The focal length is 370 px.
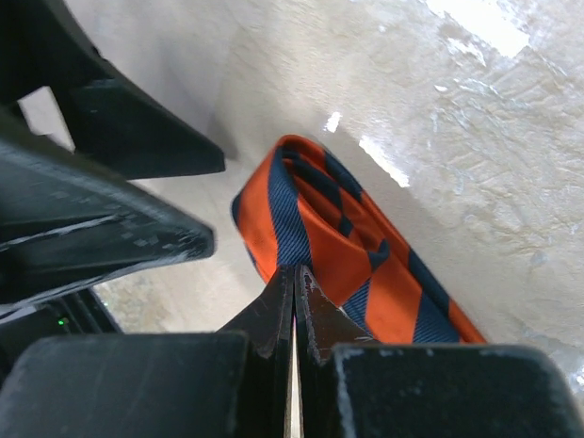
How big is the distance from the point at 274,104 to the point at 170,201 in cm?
11.1

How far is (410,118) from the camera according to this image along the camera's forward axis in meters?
0.156

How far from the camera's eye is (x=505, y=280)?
0.147m

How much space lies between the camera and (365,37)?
0.160 metres

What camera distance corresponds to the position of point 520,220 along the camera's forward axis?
140 mm

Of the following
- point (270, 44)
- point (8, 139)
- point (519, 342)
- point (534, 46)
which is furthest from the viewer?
point (270, 44)

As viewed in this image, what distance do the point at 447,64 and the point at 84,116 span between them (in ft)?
0.557

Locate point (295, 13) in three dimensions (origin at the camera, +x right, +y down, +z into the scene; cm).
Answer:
(0.2, -9.8, 17.7)

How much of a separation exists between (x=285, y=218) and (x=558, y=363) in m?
0.122

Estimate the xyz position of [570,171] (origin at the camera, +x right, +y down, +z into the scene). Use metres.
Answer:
(0.098, -0.017, 0.128)

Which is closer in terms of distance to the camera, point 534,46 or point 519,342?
point 534,46

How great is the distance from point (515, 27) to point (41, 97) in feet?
1.205

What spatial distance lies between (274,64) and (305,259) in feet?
0.347

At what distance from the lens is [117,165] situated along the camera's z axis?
7.90 inches

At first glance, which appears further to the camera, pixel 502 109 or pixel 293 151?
pixel 293 151

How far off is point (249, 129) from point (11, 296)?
5.20 inches

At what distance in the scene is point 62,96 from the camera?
180 millimetres

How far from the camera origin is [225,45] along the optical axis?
20.4 cm

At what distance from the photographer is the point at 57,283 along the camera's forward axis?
133mm

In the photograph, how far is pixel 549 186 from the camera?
133mm

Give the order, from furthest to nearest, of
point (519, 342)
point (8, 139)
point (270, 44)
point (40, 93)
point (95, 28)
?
point (40, 93) > point (95, 28) > point (270, 44) > point (519, 342) > point (8, 139)

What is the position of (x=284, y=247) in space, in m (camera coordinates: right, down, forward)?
(-0.003, 0.011, 0.145)

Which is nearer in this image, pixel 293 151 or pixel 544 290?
pixel 544 290
